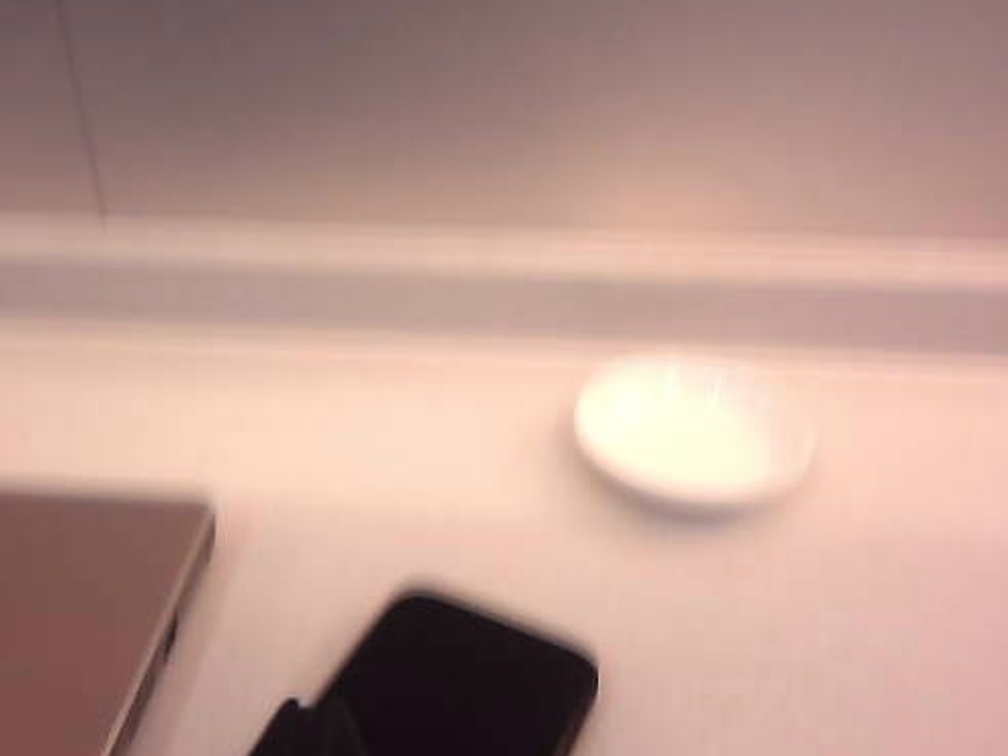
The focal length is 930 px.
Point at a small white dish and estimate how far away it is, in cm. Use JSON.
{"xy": [691, 433], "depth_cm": 44.2}
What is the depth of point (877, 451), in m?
0.436
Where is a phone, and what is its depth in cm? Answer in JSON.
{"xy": [468, 705], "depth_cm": 30.7}
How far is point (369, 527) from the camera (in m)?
0.399
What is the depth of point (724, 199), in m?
0.476
